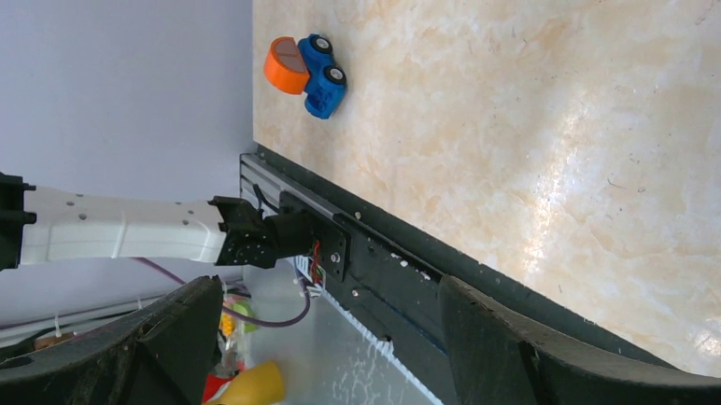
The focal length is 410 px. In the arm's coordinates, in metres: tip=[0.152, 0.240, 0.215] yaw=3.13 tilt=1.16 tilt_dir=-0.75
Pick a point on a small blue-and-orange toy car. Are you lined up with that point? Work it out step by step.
Small blue-and-orange toy car: pixel (303, 69)
Spot straight below the gripper: (607, 227)
Offset right in the picture ≈ -0.318 m
Offset up in the picture ≈ 0.133 m
Picture right, in the arm's axes = (cos(yaw), sin(yaw)) = (cos(3.13), sin(3.13)) = (-1.000, 0.012)
Picture up, in the arm's axes = (-sin(yaw), cos(yaw)) = (-0.012, -1.000)
Move = offset right × picture right + offset up × picture up = -0.318 × (-1.000, 0.012) + 0.133 × (-0.012, -1.000) = (0.316, -0.137) m
Goal = tip + move = (0.152, 0.240) + (0.316, -0.137) = (0.468, 0.103) m
Length of the move = √(0.316² + (-0.137)²) = 0.344 m
Lined up (within 0.02 m)? 0.344 ≥ 0.02, so no
